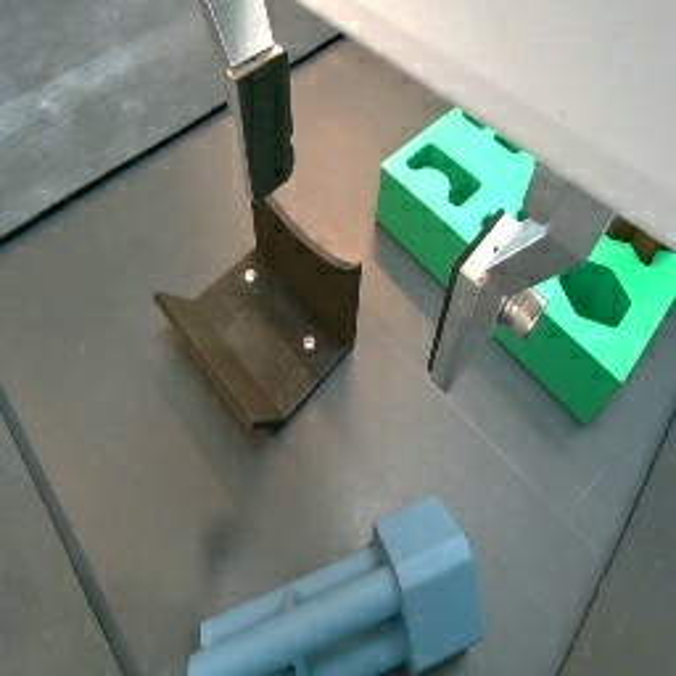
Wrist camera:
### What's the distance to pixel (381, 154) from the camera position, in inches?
About 18 inches.

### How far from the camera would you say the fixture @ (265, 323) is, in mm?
About 345 millimeters.

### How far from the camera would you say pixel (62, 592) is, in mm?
About 241 millimeters.

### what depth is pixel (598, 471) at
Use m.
About 0.30 meters.

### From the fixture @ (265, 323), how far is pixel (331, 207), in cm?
About 13 centimeters.

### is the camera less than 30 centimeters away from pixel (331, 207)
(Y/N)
N.

